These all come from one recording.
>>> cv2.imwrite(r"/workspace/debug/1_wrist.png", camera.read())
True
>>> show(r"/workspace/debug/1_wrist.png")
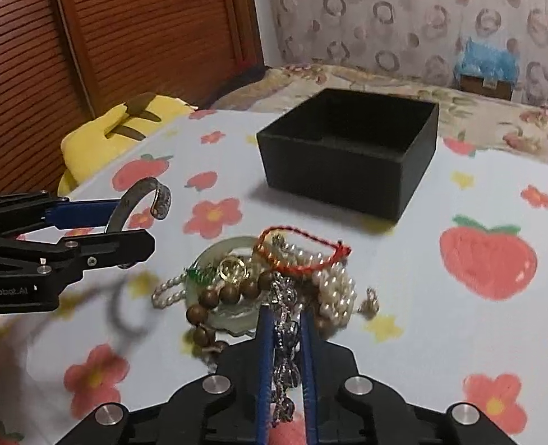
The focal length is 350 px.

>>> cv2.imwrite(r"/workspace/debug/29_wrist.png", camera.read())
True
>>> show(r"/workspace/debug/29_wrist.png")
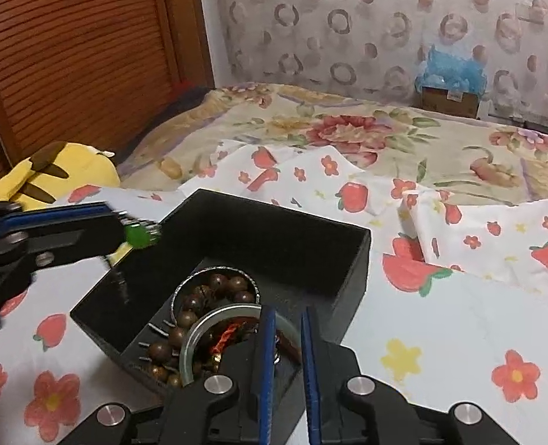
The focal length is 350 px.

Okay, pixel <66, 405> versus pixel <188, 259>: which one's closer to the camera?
pixel <66, 405>
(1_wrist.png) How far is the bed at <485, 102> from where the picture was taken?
about 1081 millimeters
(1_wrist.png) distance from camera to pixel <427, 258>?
about 227 millimeters
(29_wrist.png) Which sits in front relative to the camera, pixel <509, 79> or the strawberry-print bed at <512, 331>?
the strawberry-print bed at <512, 331>
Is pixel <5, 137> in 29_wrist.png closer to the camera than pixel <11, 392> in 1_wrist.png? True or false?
false
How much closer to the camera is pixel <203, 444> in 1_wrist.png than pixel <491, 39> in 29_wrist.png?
1304 millimeters
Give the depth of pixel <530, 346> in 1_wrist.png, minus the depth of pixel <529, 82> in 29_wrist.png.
-1201 millimeters
